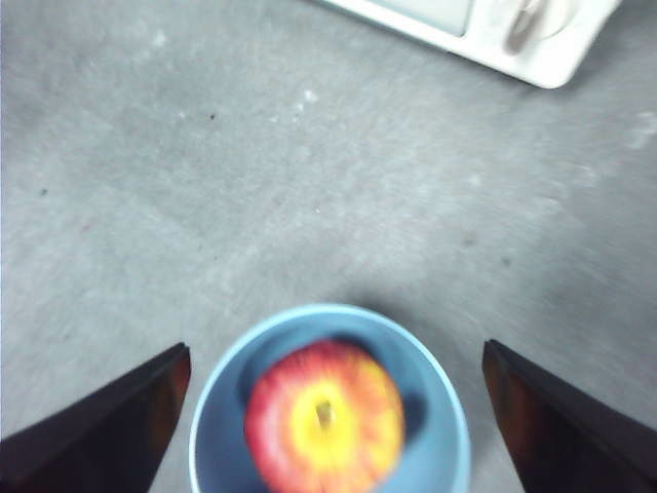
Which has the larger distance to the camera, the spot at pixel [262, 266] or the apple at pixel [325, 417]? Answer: the spot at pixel [262, 266]
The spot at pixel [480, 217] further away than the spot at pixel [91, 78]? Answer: no
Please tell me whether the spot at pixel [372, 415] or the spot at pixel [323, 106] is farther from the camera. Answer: the spot at pixel [323, 106]
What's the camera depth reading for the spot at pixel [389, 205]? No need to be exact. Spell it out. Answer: twenty-nine centimetres
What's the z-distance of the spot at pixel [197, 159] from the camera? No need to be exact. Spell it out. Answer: thirty-one centimetres
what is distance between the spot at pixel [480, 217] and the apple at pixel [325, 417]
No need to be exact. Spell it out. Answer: sixteen centimetres
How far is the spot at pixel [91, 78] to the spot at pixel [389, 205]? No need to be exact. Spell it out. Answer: twenty-three centimetres
